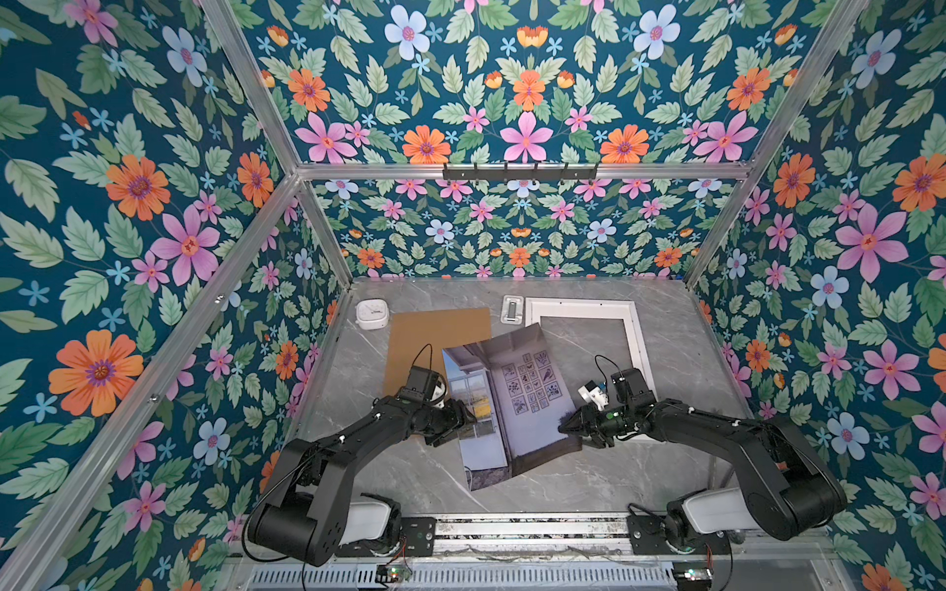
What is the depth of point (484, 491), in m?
0.815
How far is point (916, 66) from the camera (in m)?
0.588
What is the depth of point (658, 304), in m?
1.158
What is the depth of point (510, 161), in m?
0.937
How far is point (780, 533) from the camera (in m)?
0.439
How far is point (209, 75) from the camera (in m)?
0.691
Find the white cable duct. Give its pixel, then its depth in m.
(317, 577), 0.712 m
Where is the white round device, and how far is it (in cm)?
(372, 314), 108.7 cm
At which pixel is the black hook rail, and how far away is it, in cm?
(475, 173), 92.9 cm
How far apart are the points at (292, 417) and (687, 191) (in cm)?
124.7
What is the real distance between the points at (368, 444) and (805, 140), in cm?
108.6
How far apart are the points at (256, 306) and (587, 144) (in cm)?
88.3
